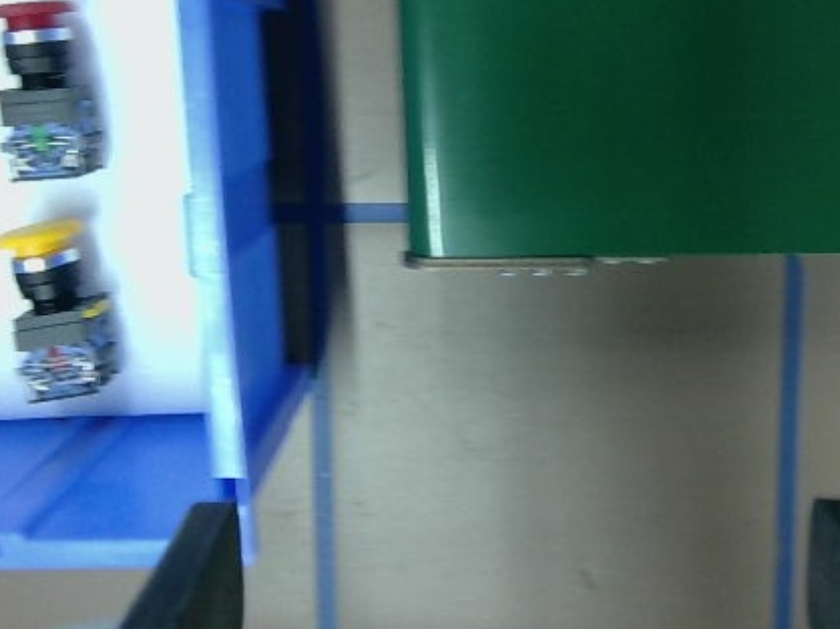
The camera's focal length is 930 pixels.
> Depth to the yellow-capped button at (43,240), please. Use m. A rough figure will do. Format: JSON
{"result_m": 0.41}
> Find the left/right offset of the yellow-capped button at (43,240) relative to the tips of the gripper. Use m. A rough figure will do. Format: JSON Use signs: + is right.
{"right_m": -0.20}
